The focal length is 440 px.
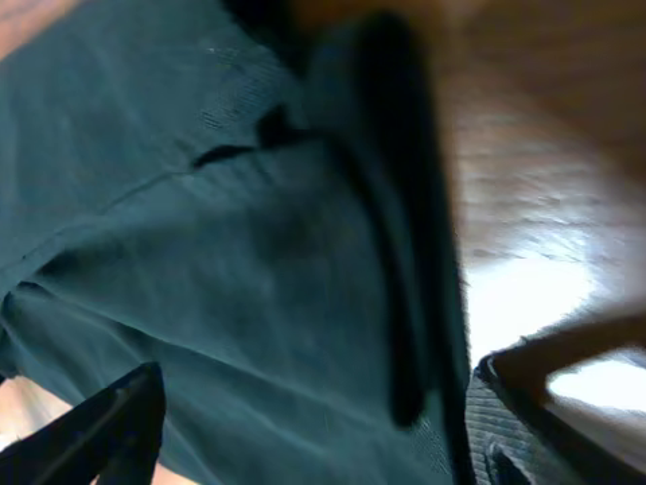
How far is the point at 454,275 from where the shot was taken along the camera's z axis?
0.088m

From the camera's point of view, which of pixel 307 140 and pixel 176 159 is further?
pixel 176 159

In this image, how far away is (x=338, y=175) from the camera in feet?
0.310

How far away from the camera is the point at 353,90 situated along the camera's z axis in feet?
0.283

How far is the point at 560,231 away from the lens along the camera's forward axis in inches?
2.87

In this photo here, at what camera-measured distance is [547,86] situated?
2.63 inches

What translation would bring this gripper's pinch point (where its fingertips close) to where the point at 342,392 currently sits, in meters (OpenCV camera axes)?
(0.006, 0.005, 0.021)

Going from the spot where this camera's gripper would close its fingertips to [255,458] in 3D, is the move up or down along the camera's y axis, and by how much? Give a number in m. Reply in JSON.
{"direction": "down", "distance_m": 0.047}

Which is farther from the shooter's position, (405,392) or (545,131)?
(405,392)

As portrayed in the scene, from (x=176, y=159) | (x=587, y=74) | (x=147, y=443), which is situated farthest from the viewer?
(x=176, y=159)

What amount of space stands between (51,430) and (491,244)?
79 millimetres

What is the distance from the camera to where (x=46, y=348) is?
30.5 centimetres

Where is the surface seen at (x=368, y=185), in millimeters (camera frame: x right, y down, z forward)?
(9, -12, 91)

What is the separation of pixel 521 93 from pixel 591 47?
11 mm

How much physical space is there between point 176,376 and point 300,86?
138mm

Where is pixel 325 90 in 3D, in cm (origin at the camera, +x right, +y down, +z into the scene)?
(0.0, -3.1, 9.0)

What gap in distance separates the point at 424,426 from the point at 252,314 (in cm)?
5.6

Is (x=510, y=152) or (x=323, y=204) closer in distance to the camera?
(x=510, y=152)

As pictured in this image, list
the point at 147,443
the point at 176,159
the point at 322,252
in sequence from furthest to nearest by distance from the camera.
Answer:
the point at 176,159 → the point at 322,252 → the point at 147,443

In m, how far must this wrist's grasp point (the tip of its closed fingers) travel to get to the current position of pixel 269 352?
0.037

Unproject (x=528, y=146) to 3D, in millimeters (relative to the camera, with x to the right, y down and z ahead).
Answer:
(34, -16, 71)

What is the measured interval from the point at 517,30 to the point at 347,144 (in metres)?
0.037

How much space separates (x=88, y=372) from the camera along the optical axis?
0.869 ft

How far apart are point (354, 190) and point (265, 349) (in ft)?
0.200

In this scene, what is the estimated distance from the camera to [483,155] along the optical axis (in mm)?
76

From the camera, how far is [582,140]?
67mm

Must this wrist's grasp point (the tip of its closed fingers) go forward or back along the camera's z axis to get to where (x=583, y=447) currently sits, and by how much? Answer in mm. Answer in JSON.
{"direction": "back", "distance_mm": 33}
